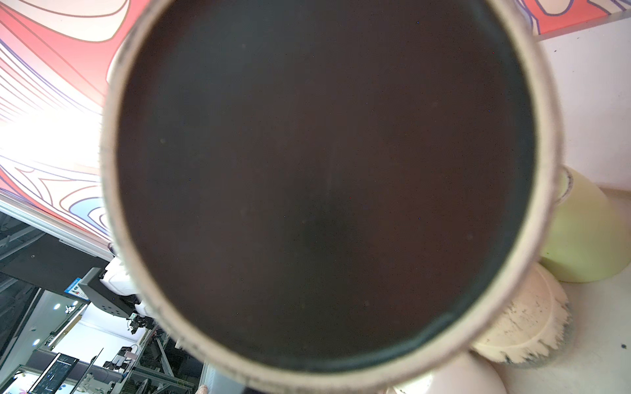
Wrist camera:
How far from the camera would you say the surface at [501, 339] is, in centimeters? No need to be exact.

19 cm

How far from the camera would you say the surface at [95, 33] is, in centimeters? No need to be exact.

51 cm

How far from the camera would you say the surface at [562, 49] is, in centimeters? No need to be exact.

37 cm

How far from the camera would you say the surface at [121, 15] is, in centimeters? No need to be exact.

51 cm

